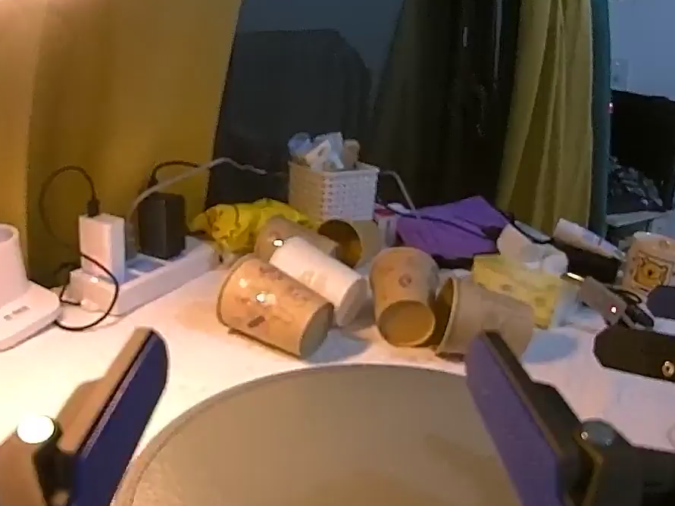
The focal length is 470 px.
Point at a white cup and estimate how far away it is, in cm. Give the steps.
Position in the image: (301, 258)
Edge pixels: (285, 241), (360, 309)
Span in pixels = sqrt((360 - 285)^2 + (309 - 241)^2) = 101 px
True span: about 10.0 cm
Distance from the camera = focal length * true span / span in pixels = 470 * 10.0 / 101 = 46.5 cm
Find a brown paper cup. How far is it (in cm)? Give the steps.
Position in the image: (263, 303)
Edge pixels: (224, 281), (324, 338)
Span in pixels = sqrt((324 - 224)^2 + (338 - 281)^2) = 115 px
True span: about 9.7 cm
Distance from the camera = focal length * true span / span in pixels = 470 * 9.7 / 115 = 39.6 cm
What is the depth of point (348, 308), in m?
0.430
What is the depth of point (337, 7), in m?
1.032
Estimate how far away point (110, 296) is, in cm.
40.3
